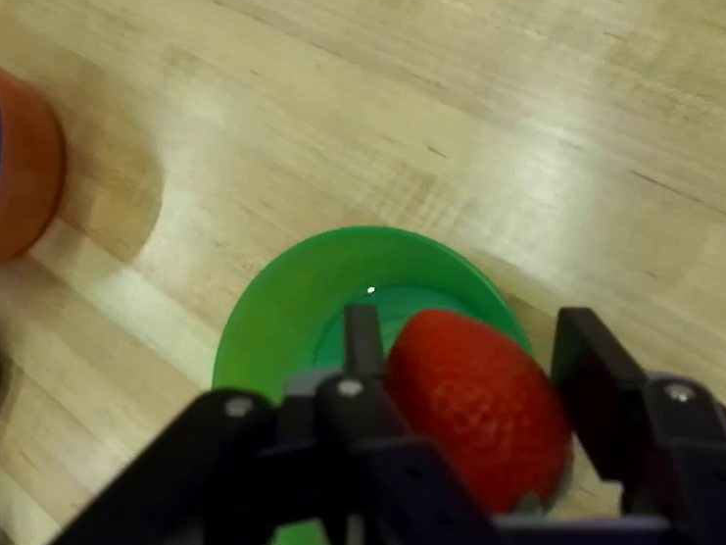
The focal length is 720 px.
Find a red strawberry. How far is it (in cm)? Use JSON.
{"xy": [472, 393], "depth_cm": 14.6}
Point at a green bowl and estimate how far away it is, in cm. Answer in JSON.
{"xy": [376, 266], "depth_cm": 26.6}
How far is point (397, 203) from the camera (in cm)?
29.0
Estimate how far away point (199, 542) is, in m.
0.10
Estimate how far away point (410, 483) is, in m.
0.09
